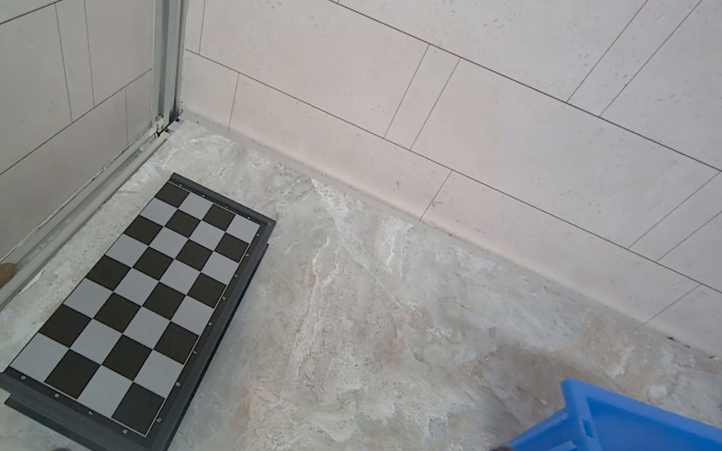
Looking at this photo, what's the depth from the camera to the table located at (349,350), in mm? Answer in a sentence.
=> From where the picture was taken, the table located at (349,350) is about 407 mm away.
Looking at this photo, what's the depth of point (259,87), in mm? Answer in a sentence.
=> From where the picture was taken, point (259,87) is about 530 mm away.
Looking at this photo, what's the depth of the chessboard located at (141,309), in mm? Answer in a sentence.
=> From where the picture was taken, the chessboard located at (141,309) is about 315 mm away.
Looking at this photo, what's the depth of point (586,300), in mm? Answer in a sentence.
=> From where the picture was taken, point (586,300) is about 582 mm away.
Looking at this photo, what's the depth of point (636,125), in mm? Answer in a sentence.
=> From where the picture was taken, point (636,125) is about 489 mm away.
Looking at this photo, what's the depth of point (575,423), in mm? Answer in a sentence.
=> From where the picture was taken, point (575,423) is about 335 mm away.
